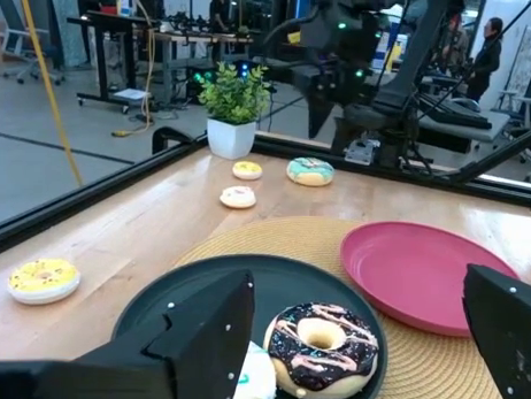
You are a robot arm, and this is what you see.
> Let me know if the chocolate-iced donut @ (320, 339) or the black plate @ (293, 283) is nearer to the fingertips.
chocolate-iced donut
> Which way is the red plate @ (406, 259) from the fingertips, left or right, and how far in inches? Digits only. Positive means right.
+3.5
> What advance is still needed to bring the fingertips level with the red plate @ (406, 259) in inches? Digits only.
11.9
> How far must you still advance to be level with the white donut @ (238, 197) in inches? Digits only.
15.8
